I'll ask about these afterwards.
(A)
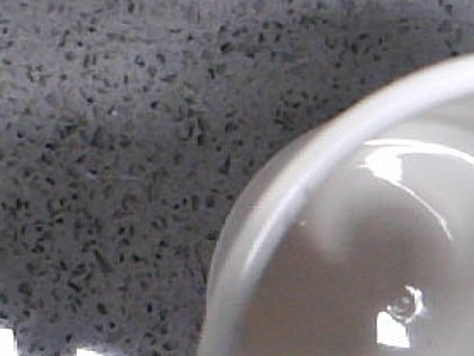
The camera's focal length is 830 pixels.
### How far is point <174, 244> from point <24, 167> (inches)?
1.5 inches.

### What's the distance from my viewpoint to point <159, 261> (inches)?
7.4 inches.

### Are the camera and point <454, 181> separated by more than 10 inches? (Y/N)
N.

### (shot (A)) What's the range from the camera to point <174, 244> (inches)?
7.4 inches.

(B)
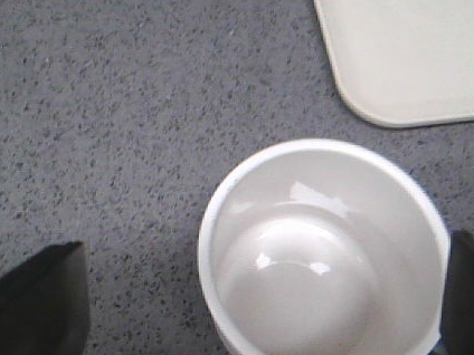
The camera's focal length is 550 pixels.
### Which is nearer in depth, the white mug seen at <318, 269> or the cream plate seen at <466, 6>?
The white mug.

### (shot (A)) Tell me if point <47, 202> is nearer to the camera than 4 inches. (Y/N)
N.

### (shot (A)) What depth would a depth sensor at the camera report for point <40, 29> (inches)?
7.3 inches.

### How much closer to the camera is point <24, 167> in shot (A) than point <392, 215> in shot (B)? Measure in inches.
1.7 inches.

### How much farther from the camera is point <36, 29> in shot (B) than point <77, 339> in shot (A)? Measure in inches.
5.8 inches.

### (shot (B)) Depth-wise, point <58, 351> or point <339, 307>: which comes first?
Point <58, 351>.

